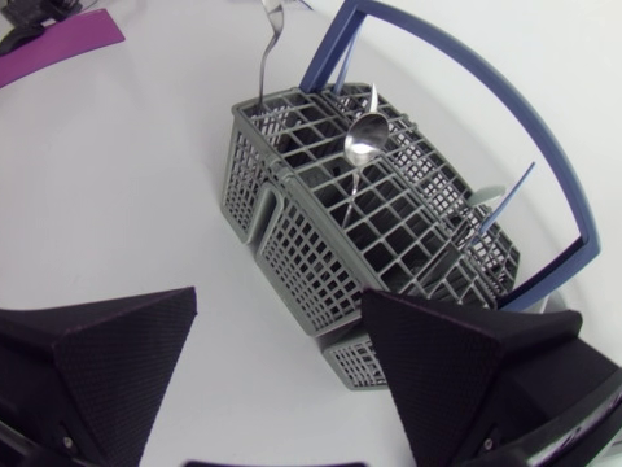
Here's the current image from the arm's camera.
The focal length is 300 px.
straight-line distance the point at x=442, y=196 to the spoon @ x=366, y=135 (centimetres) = 8.0
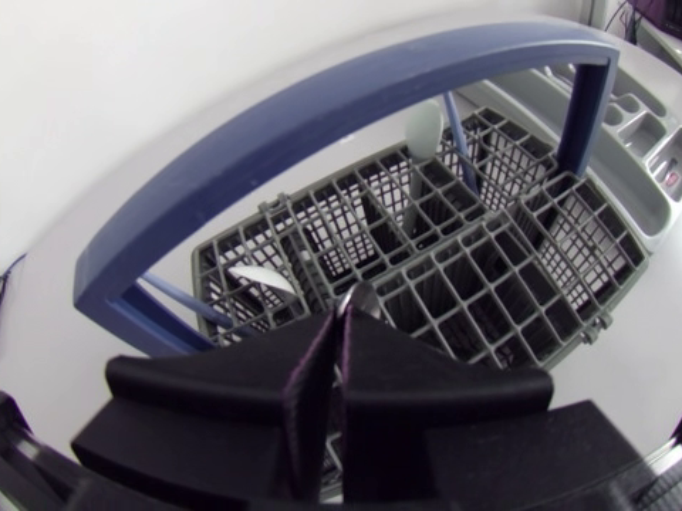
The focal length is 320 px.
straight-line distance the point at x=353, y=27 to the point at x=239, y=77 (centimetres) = 24.5
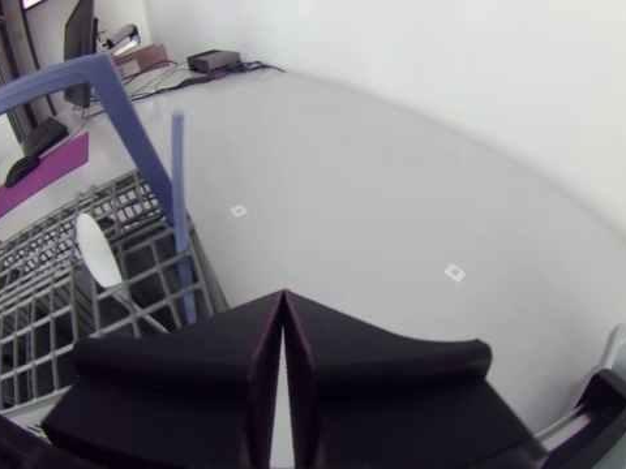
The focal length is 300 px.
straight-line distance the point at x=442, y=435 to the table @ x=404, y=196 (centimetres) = 31.6
